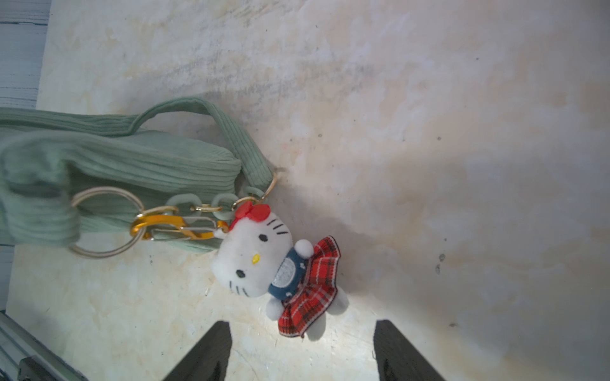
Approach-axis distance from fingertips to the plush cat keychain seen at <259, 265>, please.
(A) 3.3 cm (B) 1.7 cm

(A) 3.3 cm

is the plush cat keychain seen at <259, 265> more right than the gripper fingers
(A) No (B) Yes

(A) No

